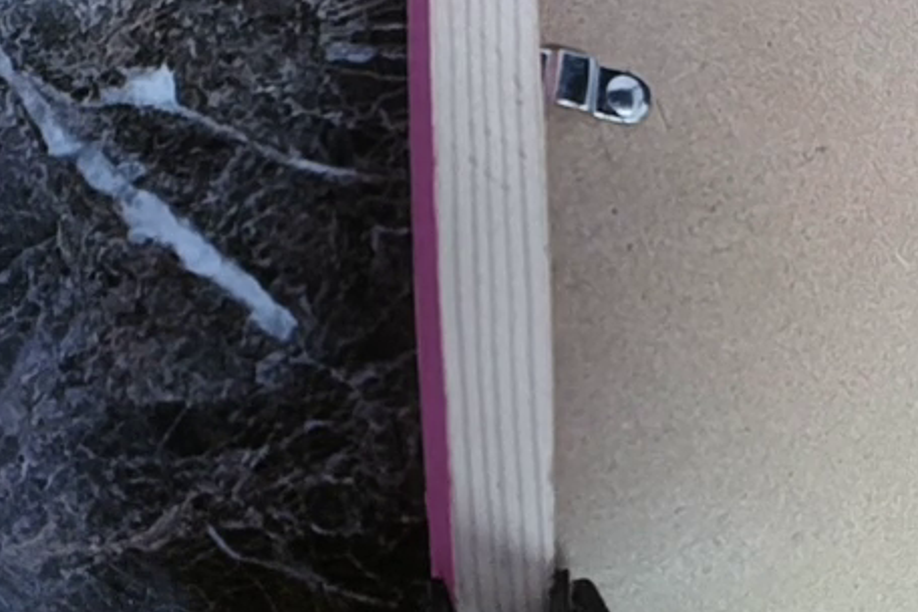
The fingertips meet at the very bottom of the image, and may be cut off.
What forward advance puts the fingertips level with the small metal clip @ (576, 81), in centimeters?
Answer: ~4.1 centimeters
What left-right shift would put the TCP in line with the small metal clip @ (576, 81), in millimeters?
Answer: 11 millimeters right
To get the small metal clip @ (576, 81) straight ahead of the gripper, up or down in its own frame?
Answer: up
